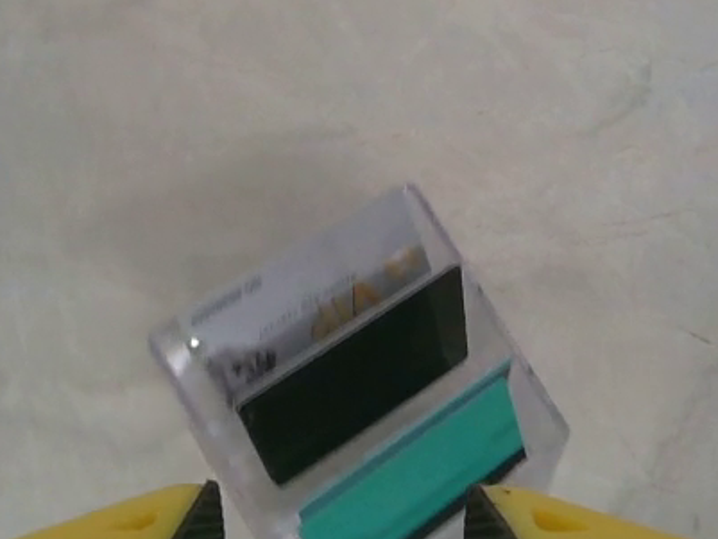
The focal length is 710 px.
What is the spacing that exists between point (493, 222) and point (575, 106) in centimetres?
7.8

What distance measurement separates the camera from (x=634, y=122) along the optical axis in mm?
341

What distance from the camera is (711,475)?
0.289m

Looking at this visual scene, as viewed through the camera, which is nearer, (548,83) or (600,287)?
(600,287)

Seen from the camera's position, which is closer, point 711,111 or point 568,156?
point 568,156

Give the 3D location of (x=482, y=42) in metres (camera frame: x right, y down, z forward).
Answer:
(0.061, -0.112, 0.344)

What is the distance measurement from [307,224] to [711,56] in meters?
0.232

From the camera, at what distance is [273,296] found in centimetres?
22.4

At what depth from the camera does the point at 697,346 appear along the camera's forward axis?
30.7cm

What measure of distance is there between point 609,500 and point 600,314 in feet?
0.250

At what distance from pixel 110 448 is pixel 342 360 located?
0.101 metres

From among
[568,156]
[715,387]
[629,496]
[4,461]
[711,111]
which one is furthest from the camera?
[711,111]

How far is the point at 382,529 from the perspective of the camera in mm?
235

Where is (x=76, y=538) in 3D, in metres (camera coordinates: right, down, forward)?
(-0.030, 0.028, 0.073)

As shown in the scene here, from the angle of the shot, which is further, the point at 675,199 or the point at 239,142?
the point at 675,199

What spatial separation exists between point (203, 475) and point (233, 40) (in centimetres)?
19.4

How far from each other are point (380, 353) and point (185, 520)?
15.3 cm

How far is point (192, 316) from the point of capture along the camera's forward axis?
0.213 m

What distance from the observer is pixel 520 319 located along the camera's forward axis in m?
0.299

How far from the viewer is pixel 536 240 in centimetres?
31.2

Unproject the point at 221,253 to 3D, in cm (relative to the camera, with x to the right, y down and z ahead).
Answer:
(-5.7, -0.7, 28.9)

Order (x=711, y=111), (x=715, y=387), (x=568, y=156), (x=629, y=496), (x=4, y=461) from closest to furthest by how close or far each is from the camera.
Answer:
(x=4, y=461)
(x=629, y=496)
(x=715, y=387)
(x=568, y=156)
(x=711, y=111)

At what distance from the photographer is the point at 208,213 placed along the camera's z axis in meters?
0.294
